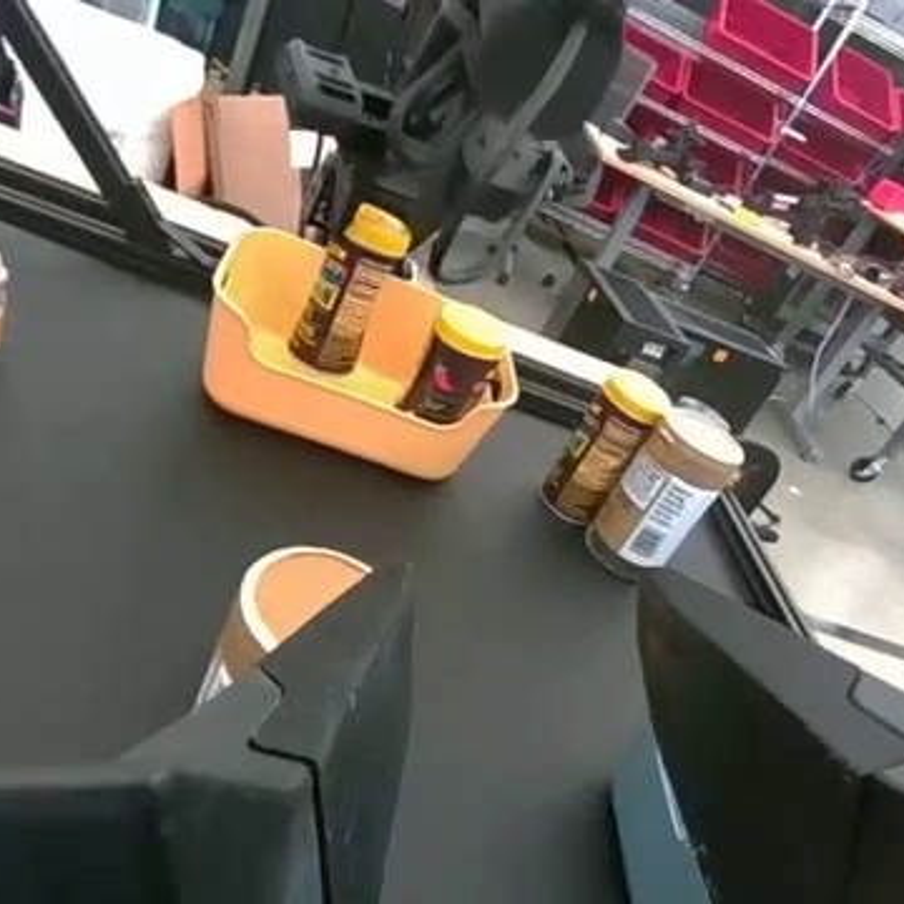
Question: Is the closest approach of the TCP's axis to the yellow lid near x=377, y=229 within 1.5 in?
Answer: no

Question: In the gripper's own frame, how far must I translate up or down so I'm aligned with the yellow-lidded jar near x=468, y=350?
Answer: down by 61 mm

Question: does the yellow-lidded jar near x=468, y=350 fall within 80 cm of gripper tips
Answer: yes

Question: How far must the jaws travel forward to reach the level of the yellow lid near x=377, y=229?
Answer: ~421 mm

